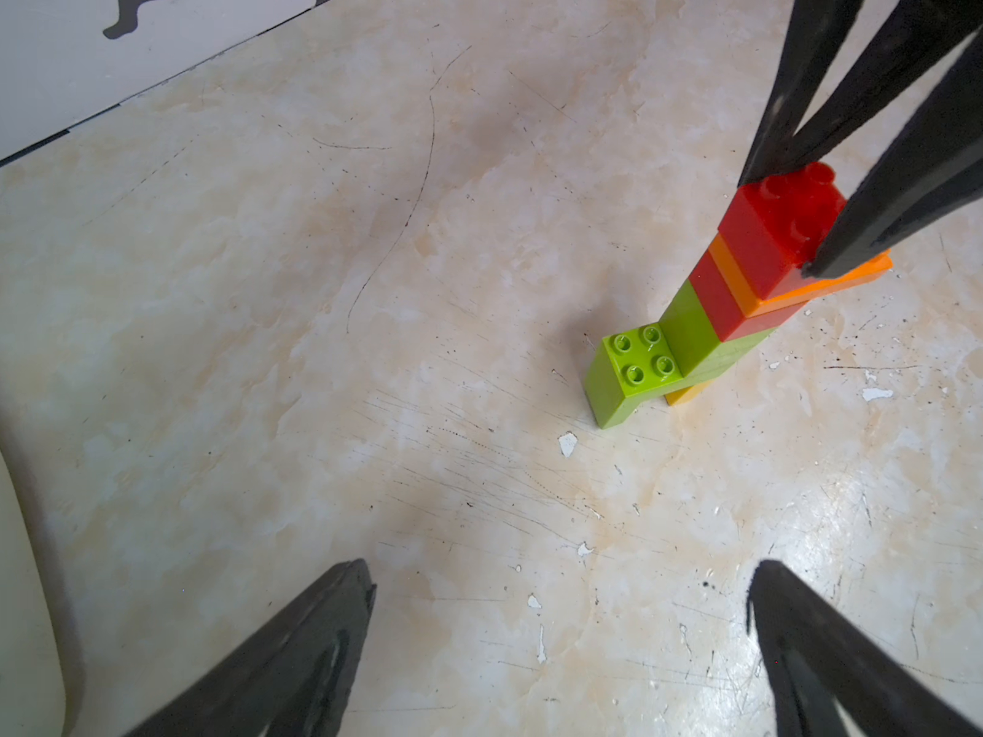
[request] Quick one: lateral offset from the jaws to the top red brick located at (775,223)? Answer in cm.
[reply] 7.1 to the right
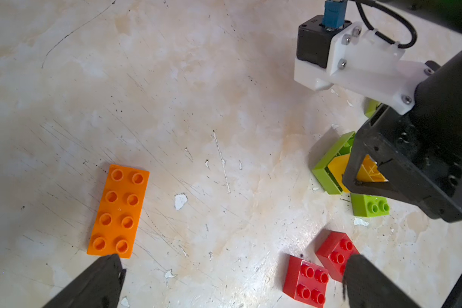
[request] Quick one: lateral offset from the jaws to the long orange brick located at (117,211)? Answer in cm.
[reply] 8.7 to the left
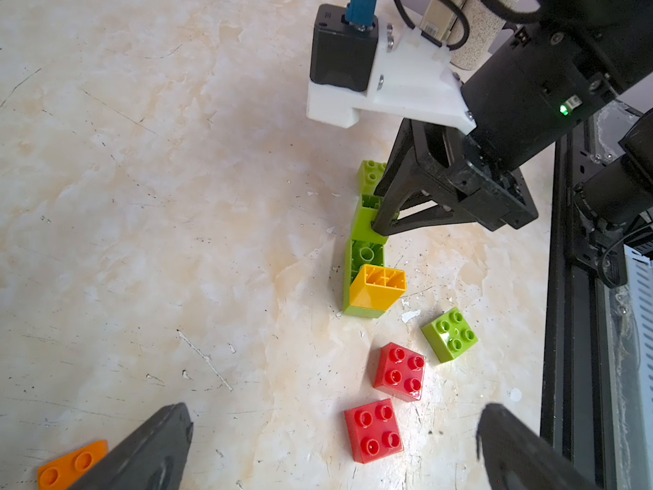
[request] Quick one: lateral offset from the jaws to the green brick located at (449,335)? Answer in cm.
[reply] 10.1 to the right
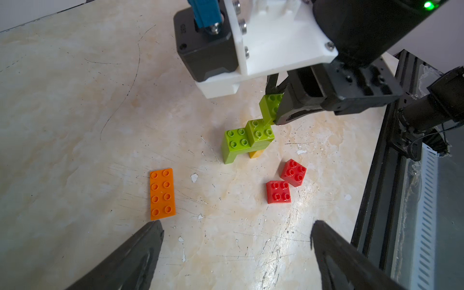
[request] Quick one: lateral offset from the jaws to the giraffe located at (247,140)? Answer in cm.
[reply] 2.0 to the right
